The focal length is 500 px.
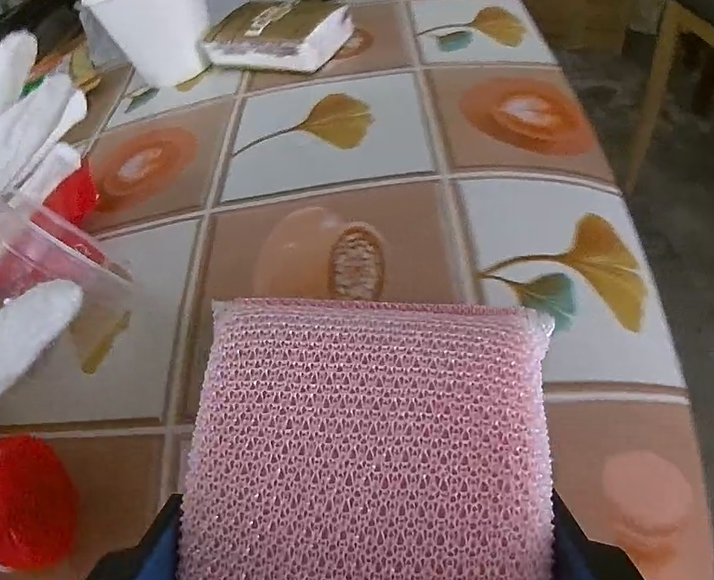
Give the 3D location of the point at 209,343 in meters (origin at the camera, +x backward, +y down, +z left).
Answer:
(-0.161, 0.017, 0.049)

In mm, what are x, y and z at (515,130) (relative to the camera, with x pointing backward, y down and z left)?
(-207, -73, -69)

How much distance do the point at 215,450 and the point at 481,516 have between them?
57mm

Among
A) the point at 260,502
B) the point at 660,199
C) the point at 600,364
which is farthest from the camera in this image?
the point at 660,199

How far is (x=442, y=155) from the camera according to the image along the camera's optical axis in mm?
200

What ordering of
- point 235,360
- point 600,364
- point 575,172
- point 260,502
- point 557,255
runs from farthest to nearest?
point 575,172, point 557,255, point 600,364, point 235,360, point 260,502

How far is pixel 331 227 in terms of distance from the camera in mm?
184

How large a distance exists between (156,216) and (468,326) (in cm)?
15.3

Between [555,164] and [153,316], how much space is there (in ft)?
0.558

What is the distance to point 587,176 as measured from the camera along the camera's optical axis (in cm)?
19.0

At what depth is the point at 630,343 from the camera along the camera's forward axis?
0.144m

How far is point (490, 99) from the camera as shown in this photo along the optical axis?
0.733ft

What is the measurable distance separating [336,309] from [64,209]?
0.158 m

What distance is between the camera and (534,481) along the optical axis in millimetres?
90

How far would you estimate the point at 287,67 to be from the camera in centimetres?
25.9

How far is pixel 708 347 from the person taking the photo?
598 millimetres

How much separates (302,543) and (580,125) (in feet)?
0.705

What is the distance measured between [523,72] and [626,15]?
1.121 m

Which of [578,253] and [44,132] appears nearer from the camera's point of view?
[44,132]

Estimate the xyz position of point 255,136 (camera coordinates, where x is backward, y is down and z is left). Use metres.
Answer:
(-0.229, -0.075, 0.048)

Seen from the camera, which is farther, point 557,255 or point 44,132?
point 557,255

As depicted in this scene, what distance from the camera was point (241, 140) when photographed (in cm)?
23.0

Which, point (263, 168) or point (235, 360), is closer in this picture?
point (235, 360)
